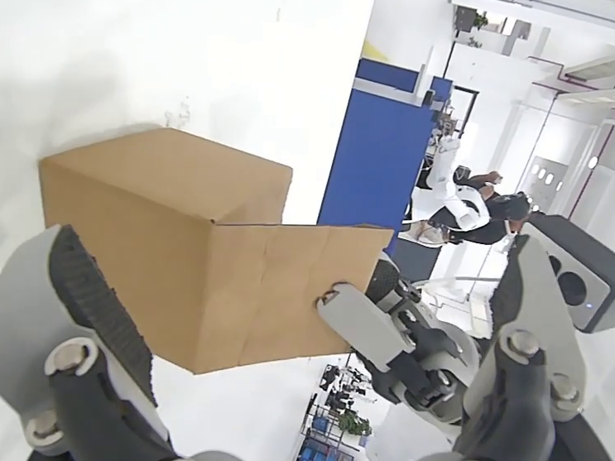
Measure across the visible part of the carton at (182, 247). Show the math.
Real span ≈ 12.6 cm
Endpoints: (41, 193), (315, 298)
Span in pixels = sqrt((315 - 41)^2 + (298 - 193)^2) = 293 px
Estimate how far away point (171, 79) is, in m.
0.219
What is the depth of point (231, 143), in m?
0.311
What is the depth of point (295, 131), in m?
0.433
